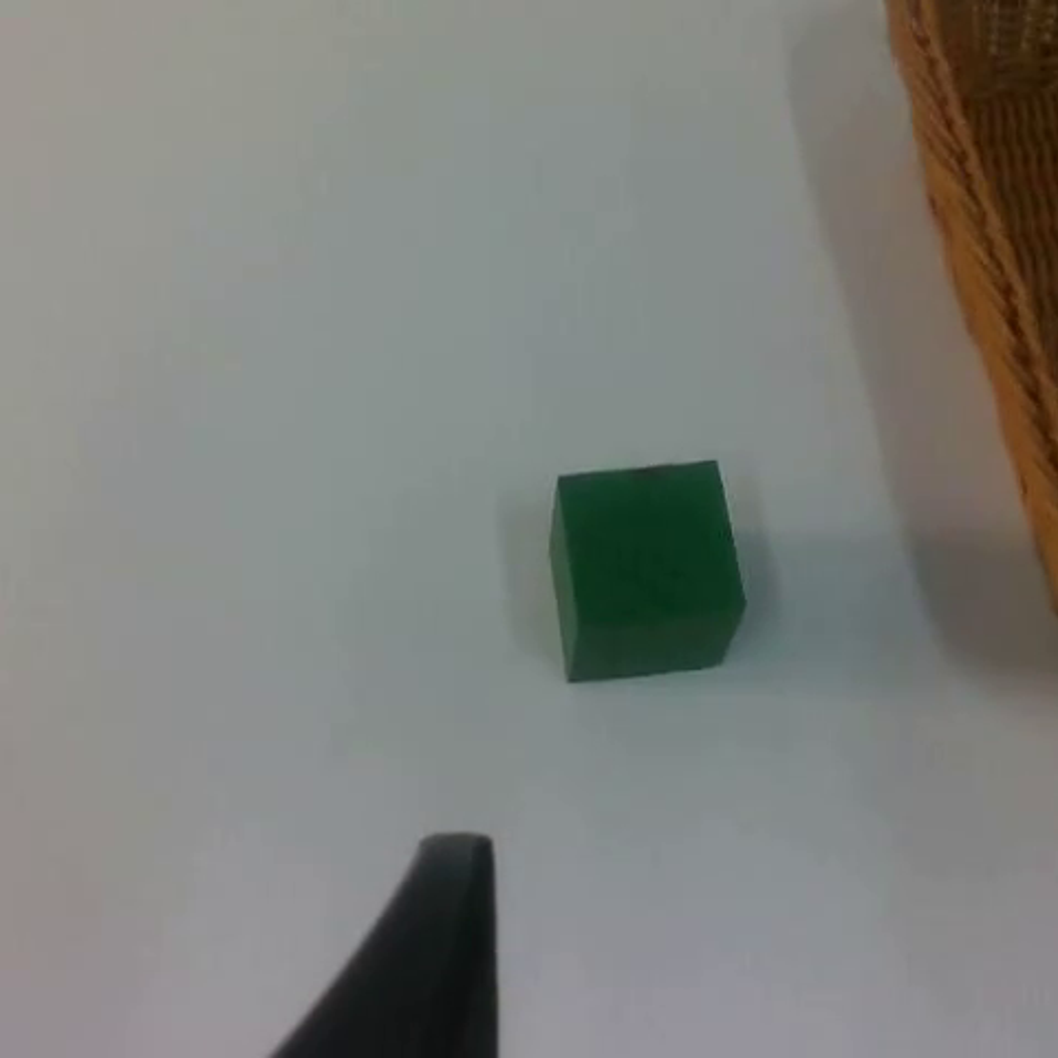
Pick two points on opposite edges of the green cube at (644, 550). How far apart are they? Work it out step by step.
Actual size ≈ 6.3 cm
Endpoints: (635, 469), (658, 673)
Size in the image = √((658 - 635)² + (673 - 469)²) = 205 px
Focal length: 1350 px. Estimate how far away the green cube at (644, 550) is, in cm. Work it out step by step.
Depth = focal length · actual size / size in the image = 1350 · 6.3 / 205 = 41.5 cm
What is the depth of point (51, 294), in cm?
47.3
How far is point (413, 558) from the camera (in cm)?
43.4
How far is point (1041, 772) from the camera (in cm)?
41.2
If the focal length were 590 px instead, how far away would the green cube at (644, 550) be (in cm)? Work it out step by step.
Depth = focal length · actual size / size in the image = 590 · 6.3 / 205 = 18.1 cm
